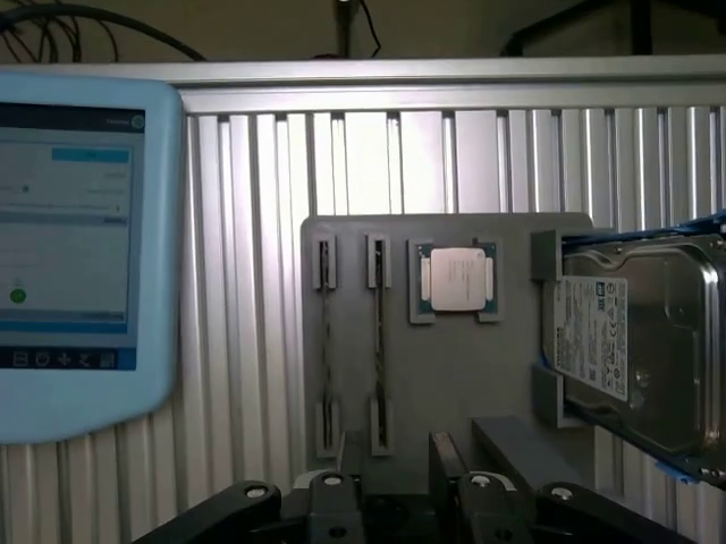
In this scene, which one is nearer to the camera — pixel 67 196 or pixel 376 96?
pixel 67 196

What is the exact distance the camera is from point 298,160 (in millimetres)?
316

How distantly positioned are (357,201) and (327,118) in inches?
2.47

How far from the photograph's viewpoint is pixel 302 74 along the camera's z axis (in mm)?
312

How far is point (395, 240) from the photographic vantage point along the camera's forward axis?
311mm

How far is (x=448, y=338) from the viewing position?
1.027ft

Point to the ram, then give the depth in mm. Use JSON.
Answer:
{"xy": [377, 341], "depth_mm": 308}

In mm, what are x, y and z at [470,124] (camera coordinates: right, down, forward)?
(78, -111, 321)

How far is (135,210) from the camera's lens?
280 millimetres

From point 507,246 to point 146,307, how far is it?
243 mm

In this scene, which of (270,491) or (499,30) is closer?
(270,491)

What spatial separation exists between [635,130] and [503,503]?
334 millimetres

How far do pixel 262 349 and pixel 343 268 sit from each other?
3.22 inches

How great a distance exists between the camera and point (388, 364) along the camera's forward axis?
312 millimetres

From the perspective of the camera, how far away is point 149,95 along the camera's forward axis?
0.913 feet

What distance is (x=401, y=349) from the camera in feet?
1.023

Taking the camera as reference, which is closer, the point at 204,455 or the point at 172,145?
the point at 172,145

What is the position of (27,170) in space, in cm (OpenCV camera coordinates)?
(-21.0, -6.7, 27.7)
